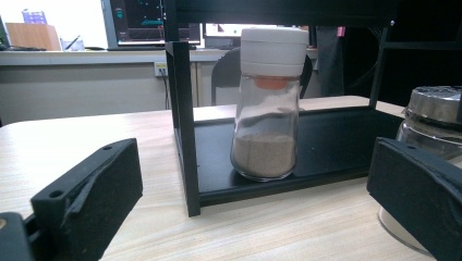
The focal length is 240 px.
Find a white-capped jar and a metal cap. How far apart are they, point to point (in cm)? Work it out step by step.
White-capped jar: at (274, 47), depth: about 20.3 cm
Metal cap: at (434, 103), depth: about 15.8 cm
Offset across the image: about 11.4 cm
Depth offset = 20.3 - 15.8 = 4.5 cm
Total distance = sqrt(offset across the image^2 + depth offset^2) = sqrt(11.4^2 + 4.5^2) = 12.3 cm
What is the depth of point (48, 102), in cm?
142.9
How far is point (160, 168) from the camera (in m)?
0.311
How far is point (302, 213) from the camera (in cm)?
22.6
